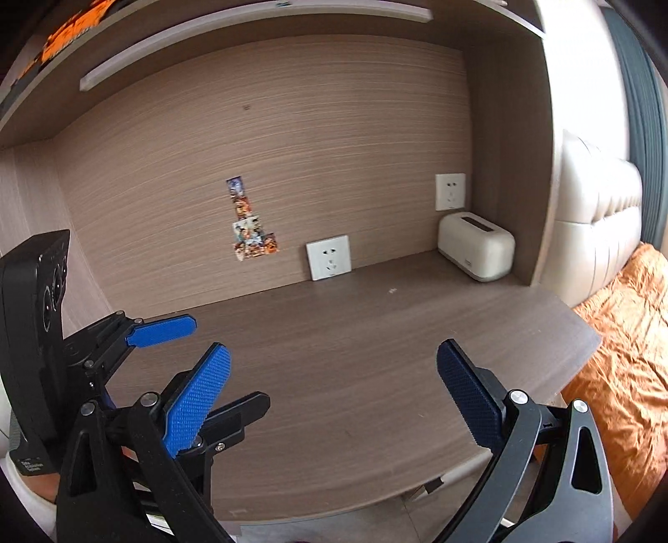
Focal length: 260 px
[request] How far is point (372, 317) from me, looking through this camera, in cm?
[reply] roughly 42.5 cm
[request] What depth does the camera see point (497, 408) at, in cm?
[reply] roughly 6.2 cm
[request] Quick sanity check: point (454, 185) more than 22 cm out from the camera? Reply YES or NO.
[reply] YES
[request] For point (181, 344) and point (385, 445), whose distance to the camera is larger?
[reply] point (181, 344)
[request] What's the depth to point (444, 408), in cm?
[reply] roughly 26.0 cm
